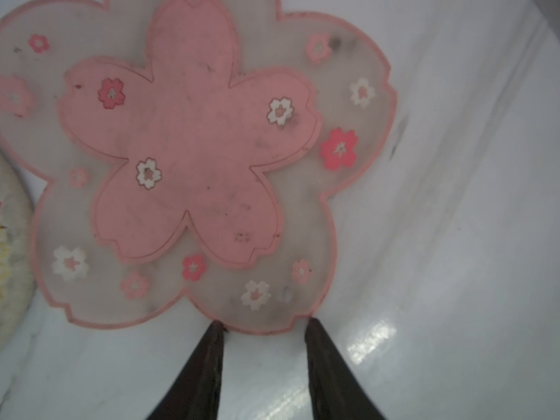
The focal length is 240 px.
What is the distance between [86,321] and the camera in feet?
0.309

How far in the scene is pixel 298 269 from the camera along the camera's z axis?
0.098 m

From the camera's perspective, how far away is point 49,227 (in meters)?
0.088

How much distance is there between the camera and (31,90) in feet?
0.266

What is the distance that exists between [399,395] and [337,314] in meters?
0.042

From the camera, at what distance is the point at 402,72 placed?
95 mm

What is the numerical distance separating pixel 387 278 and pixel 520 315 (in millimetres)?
58

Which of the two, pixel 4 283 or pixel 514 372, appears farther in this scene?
pixel 514 372

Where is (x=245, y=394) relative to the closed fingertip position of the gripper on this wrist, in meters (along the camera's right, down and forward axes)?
(-0.007, 0.027, 0.006)

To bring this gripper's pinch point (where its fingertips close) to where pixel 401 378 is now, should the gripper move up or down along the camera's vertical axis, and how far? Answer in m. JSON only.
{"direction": "down", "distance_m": 0.020}

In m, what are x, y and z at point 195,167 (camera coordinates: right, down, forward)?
(-0.034, -0.016, 0.090)

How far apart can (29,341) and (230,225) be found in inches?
3.82

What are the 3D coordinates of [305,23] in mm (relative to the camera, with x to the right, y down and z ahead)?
(10, -67, 89)

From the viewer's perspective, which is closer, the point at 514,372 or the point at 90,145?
the point at 90,145

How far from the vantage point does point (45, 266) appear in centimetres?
9.0

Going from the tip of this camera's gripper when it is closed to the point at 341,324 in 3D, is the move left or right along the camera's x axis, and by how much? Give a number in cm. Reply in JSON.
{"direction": "right", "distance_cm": 3.3}

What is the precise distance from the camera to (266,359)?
0.101m

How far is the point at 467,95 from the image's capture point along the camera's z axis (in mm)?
97

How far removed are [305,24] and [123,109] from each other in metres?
0.077

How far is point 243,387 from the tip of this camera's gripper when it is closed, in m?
0.026

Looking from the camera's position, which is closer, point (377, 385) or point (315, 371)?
point (315, 371)

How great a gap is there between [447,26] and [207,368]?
143 millimetres

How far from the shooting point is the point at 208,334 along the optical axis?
0.273 ft

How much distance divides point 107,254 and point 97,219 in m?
0.014

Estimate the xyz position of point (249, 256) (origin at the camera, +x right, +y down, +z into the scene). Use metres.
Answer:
(-0.013, 0.018, 0.096)
